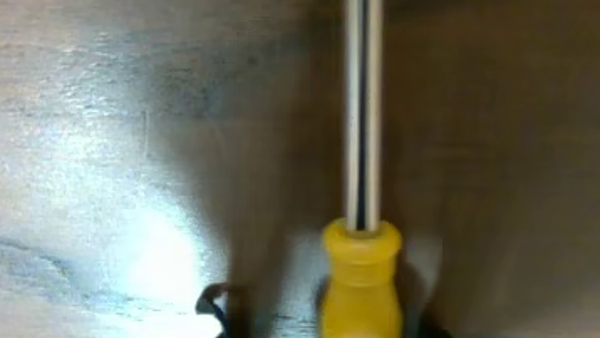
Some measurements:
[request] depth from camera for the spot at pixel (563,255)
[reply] approx. 83 mm
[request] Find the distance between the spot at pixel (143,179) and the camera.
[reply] approx. 82 mm
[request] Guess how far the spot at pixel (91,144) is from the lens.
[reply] approx. 80 mm
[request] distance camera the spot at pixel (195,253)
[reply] approx. 87 mm
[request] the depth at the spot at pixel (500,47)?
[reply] approx. 70 mm
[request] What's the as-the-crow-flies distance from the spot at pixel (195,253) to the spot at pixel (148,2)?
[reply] approx. 39 mm
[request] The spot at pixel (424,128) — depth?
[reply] approx. 75 mm
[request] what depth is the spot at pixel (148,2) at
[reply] approx. 70 mm
